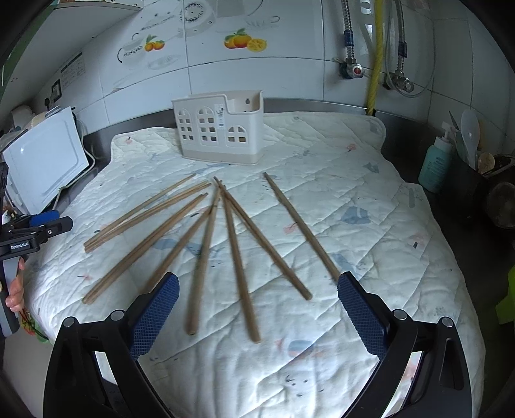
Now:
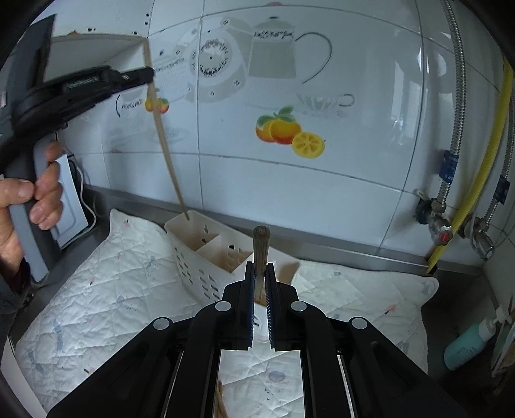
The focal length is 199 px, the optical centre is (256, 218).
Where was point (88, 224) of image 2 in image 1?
[88, 164]
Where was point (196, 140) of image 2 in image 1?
[186, 58]
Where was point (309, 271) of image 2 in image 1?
[275, 120]
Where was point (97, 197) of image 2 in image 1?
[95, 141]
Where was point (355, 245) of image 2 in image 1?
[304, 99]
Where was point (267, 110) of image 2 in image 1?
[230, 32]
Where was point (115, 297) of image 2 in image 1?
[126, 180]
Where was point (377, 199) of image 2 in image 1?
[308, 67]
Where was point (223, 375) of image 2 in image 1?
[226, 183]
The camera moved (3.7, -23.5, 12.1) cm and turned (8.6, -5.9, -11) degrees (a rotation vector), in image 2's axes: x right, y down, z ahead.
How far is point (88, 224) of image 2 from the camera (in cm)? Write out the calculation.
Same point in image 1: (88, 164)
Lens distortion: too large to triangulate
Depth by eye ≈ 46.2 cm
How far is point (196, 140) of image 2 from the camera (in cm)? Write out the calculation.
Same point in image 1: (186, 58)
Lens distortion: too large to triangulate
Depth by eye ≈ 29.9 cm
